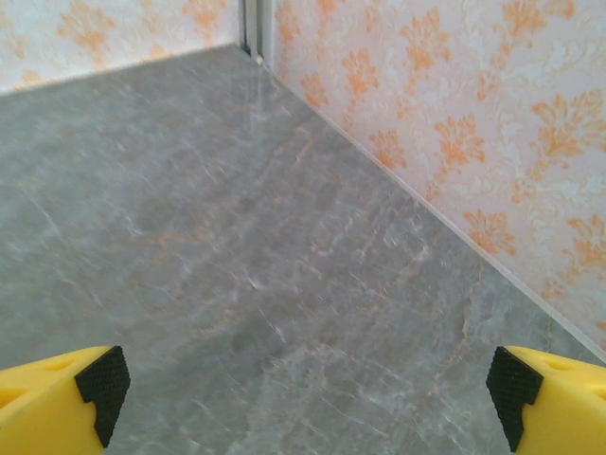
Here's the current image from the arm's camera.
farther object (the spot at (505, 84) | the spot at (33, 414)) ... the spot at (505, 84)
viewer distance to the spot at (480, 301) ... 274 mm
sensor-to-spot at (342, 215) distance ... 316 mm
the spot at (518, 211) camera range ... 318 mm
